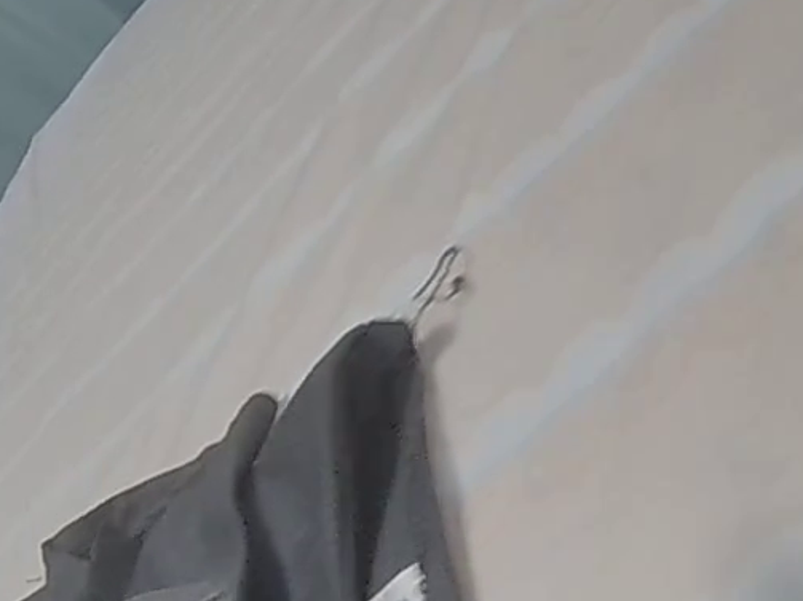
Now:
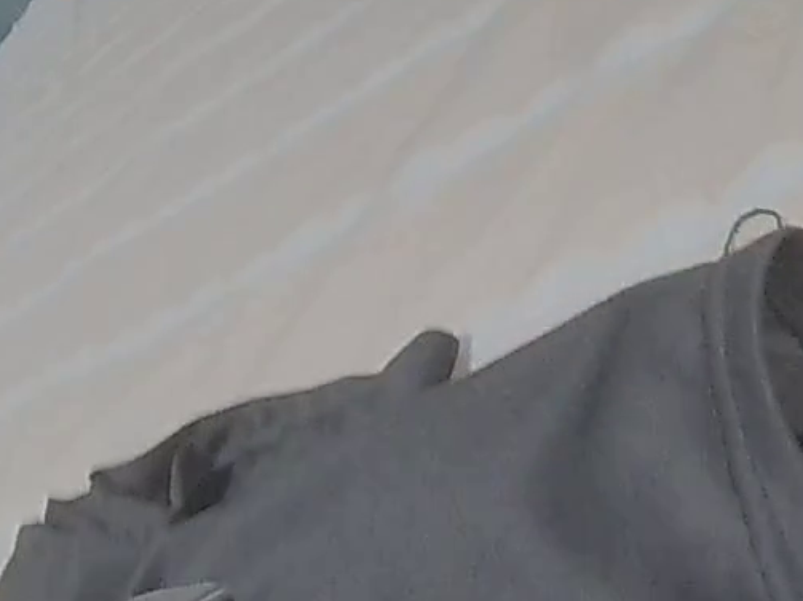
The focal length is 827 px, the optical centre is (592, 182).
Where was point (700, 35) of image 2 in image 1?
[434, 124]
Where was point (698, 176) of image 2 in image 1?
[424, 233]
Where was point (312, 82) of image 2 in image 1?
[199, 227]
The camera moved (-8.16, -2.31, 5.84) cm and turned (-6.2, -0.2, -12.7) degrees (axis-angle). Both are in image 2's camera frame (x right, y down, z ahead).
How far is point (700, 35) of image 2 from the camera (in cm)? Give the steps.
In image 1: (434, 124)
Lens distortion: small
Without the rotation = (434, 124) rotated by (6.2, 0.2, 12.7) degrees = (461, 0)
Parallax in x = 461 - 700 = -239 px
Pixels from centre = 461 - 592 = -131 px
Depth = (focal length · move right - pixels from centre · move ahead) / parallax = (827 · (-8.16) - (-131) · 5.84) / (-239) = (-6748.32 - (-765.04)) / (-239) = -5983.28 / (-239) = 25.0 cm
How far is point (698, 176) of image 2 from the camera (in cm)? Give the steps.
In image 1: (424, 233)
Lens distortion: small
Without the rotation = (424, 233) rotated by (6.2, 0.2, 12.7) degrees = (430, 106)
Parallax in x = 430 - 698 = -268 px
Pixels from centre = 430 - 592 = -162 px
Depth = (focal length · move right - pixels from centre · move ahead) / parallax = (827 · (-8.16) - (-162) · 5.84) / (-268) = (-6748.32 - (-946.08)) / (-268) = -5802.24 / (-268) = 21.7 cm
